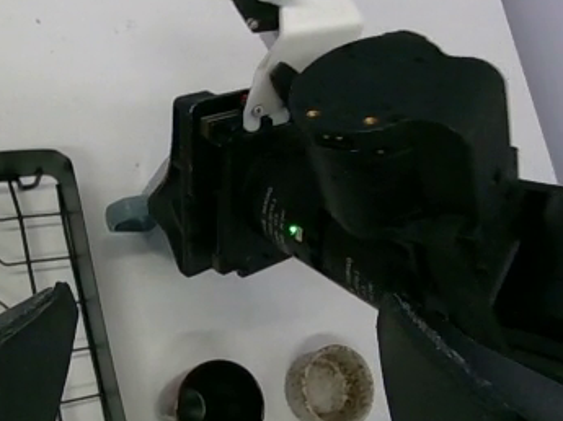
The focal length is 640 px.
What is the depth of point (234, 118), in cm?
31.1
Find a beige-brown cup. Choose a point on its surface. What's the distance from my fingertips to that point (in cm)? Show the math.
Where the fingertips would meet: pixel (225, 303), depth ≈ 14.9 cm
Beige-brown cup: pixel (330, 387), depth ≈ 57.8 cm
Forward = object depth - fingertip depth = 57.8 - 14.9 = 42.9 cm
Right of the fingertips ≈ 7.8 cm
Down from the fingertips ≈ 12.7 cm
Straight-line distance = sqrt(forward^2 + right^2 + down^2) = sqrt(42.9^2 + 7.8^2 + 12.7^2) = 45.4 cm
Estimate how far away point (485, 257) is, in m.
0.235
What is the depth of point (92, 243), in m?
0.525
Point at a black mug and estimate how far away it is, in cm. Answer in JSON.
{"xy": [216, 410], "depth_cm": 49.7}
